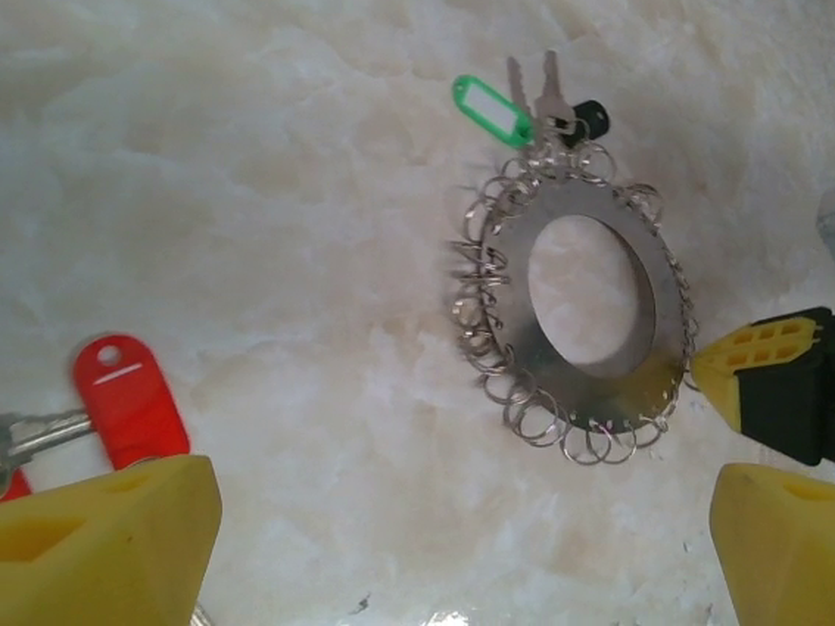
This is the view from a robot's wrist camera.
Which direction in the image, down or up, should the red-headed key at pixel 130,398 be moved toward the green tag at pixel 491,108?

Up.

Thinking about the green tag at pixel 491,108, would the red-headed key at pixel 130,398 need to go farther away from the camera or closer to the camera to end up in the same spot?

Farther.

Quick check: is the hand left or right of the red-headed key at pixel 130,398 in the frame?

Right.

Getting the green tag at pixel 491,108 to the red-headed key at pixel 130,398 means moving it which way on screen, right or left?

Left.

